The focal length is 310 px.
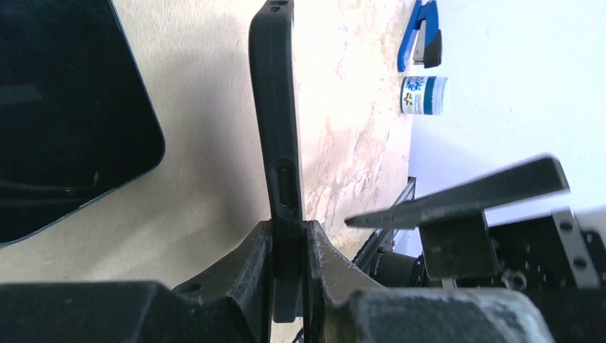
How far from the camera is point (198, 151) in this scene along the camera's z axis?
6.57 inches

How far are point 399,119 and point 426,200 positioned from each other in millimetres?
375

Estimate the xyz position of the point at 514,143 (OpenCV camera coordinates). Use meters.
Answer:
(0.393, -0.059, 0.576)

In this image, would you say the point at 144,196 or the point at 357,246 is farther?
the point at 357,246

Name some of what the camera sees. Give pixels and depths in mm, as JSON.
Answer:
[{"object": "black phone case", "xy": [275, 108], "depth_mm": 91}]

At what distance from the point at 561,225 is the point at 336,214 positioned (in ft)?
0.68

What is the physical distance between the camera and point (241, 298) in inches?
2.44

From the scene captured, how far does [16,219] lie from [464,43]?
0.66m

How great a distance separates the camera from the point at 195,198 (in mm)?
169

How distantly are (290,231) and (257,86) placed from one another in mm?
53

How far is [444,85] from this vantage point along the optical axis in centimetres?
49.0

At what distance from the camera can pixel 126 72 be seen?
12.0 cm

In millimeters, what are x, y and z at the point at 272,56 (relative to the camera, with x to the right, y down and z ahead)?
(-10, -32, 83)

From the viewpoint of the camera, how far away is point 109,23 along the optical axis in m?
0.11

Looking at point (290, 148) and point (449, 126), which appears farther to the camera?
point (449, 126)

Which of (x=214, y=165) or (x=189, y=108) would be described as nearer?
(x=189, y=108)

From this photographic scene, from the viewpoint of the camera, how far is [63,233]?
11.6 cm

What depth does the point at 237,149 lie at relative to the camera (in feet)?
0.63
